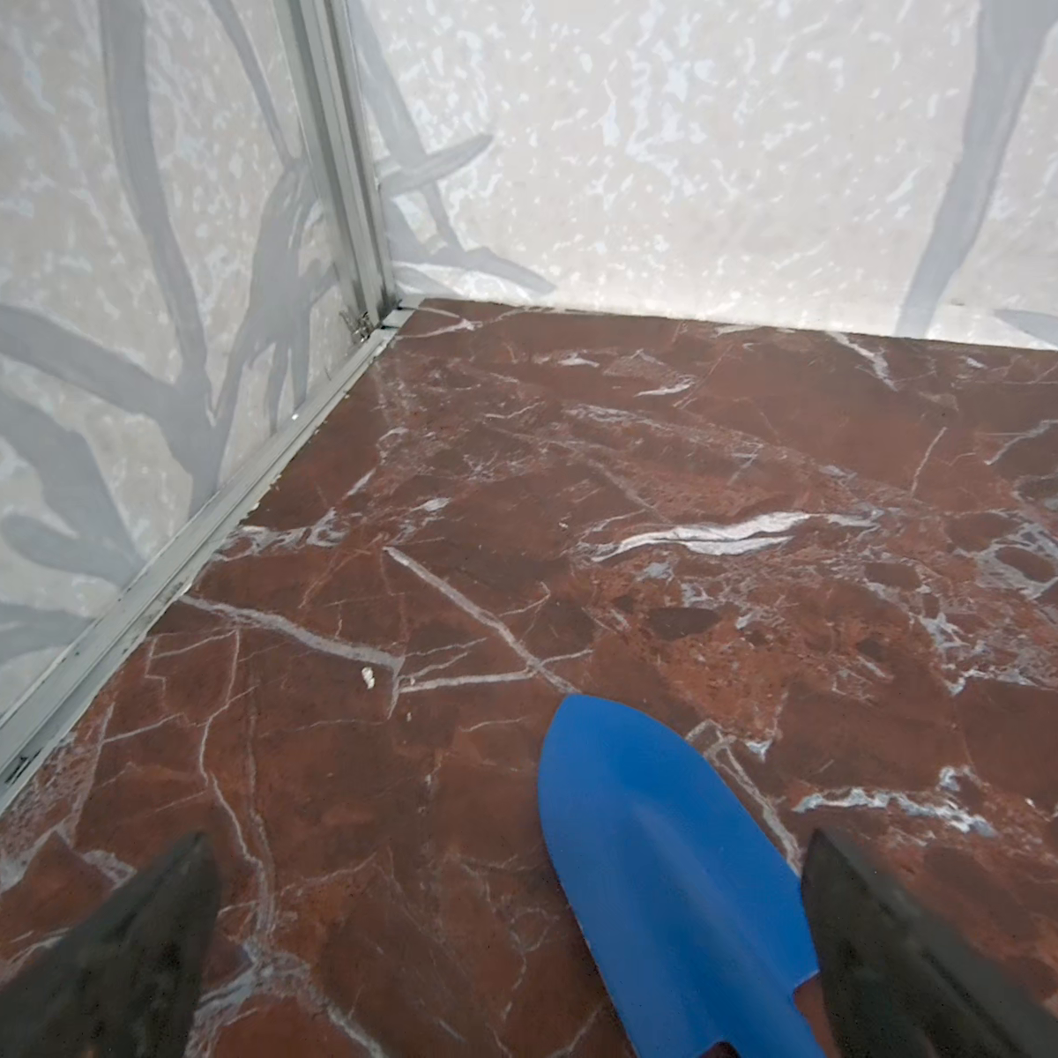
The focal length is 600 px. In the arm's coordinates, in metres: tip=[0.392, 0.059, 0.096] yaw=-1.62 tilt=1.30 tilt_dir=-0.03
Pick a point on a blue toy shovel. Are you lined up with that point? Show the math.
Blue toy shovel: at (664, 871)
Spot straight below the gripper: (521, 1010)
Gap right in the image ≈ 0.041 m
Gap up in the image ≈ 0.027 m
Image right, in the arm's axes = (cos(yaw), sin(yaw)) = (cos(-1.62), sin(-1.62)) = (-0.049, -0.999)
Image up, in the arm's axes = (-sin(yaw), cos(yaw)) = (0.999, -0.049)
Move = gap right × image right + gap up × image up = 0.041 × (-0.049, -0.999) + 0.027 × (0.999, -0.049) = (0.025, -0.042) m
Target = tip + move = (0.392, 0.059) + (0.025, -0.042) = (0.417, 0.017) m
Distance to move = √(0.025² + (-0.042)²) = 0.049 m
Lined up (within 0.02 m)? 0.049 ≥ 0.02, so no
